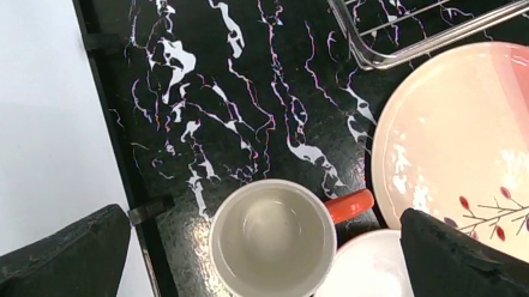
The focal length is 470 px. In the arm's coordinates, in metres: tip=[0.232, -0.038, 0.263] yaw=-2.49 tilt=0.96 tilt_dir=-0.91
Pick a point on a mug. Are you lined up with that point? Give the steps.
Mug: at (272, 230)
Spot straight below the gripper: (270, 207)
Gap right in the image: about 0.001 m
Gap up in the image: about -0.016 m
Image right, in the arm's axes = (cos(yaw), sin(yaw)) = (cos(-2.49), sin(-2.49)) = (-0.795, -0.606)
Image up, in the arm's axes = (-sin(yaw), cos(yaw)) = (0.606, -0.795)
Move = gap right * image right + gap up * image up = 0.001 * (-0.795, -0.606) + (-0.016) * (0.606, -0.795) = (-0.010, 0.012) m
Goal = tip + move = (0.232, -0.038) + (-0.010, 0.012) = (0.222, -0.026) m
Distance to move = sqrt((-0.010)^2 + 0.012^2) = 0.016 m
Lined up (within 0.02 m)? 0.016 < 0.02, so yes
